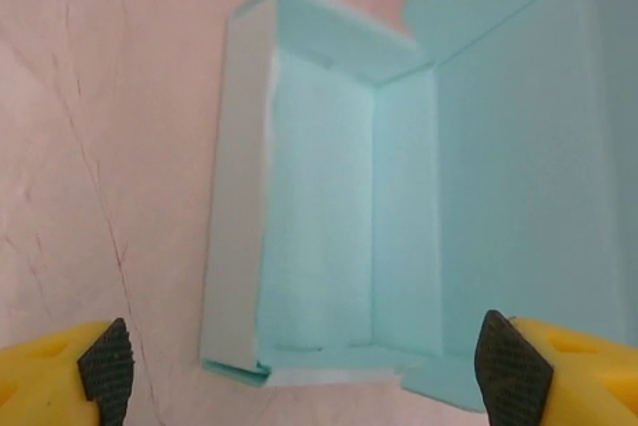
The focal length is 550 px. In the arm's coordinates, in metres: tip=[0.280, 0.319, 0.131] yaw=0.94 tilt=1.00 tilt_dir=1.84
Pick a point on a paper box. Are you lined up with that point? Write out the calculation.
Paper box: pixel (416, 211)
Going straight down, the gripper lands at: (53, 321)
Error right in the picture ≈ 0.152 m
Error up in the picture ≈ 0.045 m
Picture right, in the arm's axes = (cos(yaw), sin(yaw)) = (cos(0.94), sin(0.94)) = (0.590, 0.808)
Picture up, in the arm's axes = (-sin(yaw), cos(yaw)) = (-0.808, 0.590)
Move = error right × picture right + error up × picture up = 0.152 × (0.590, 0.808) + 0.045 × (-0.808, 0.590) = (0.053, 0.149) m
Goal = tip + move = (0.280, 0.319) + (0.053, 0.149) = (0.333, 0.468) m
Length of the move = √(0.053² + 0.149²) = 0.158 m
Lined up (within 0.02 m)? 0.158 ≥ 0.02, so no
